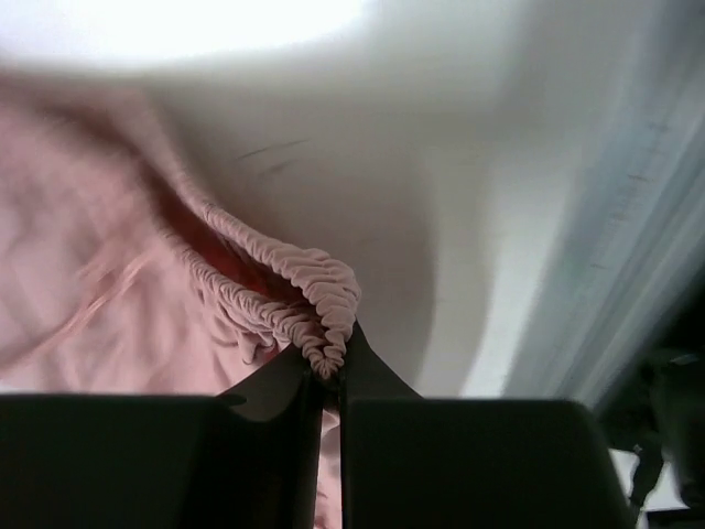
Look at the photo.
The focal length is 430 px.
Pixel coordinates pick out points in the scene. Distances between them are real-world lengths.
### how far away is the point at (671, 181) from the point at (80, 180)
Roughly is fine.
241 millimeters.

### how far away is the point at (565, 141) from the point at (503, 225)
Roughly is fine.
43 millimeters.

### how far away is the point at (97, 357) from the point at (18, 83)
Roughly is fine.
132 millimeters.

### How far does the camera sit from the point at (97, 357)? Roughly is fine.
225 millimeters.

